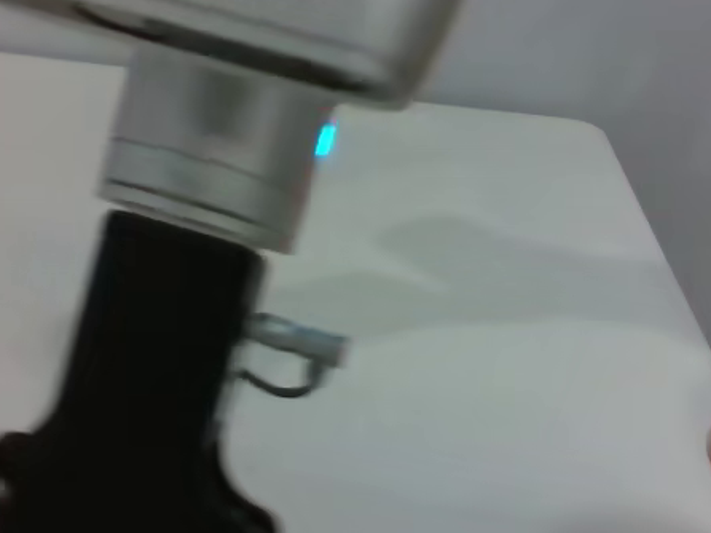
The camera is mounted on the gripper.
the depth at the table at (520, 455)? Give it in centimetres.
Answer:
43 cm
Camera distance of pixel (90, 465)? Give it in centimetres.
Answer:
25 cm
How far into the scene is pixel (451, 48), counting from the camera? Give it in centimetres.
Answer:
83 cm
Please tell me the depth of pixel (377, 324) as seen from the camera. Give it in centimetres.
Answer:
51 cm
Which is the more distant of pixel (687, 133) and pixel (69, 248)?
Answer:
Pixel (687, 133)
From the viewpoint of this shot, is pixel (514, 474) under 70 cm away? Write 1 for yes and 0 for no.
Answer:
1
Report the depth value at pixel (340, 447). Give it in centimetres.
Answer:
41 cm
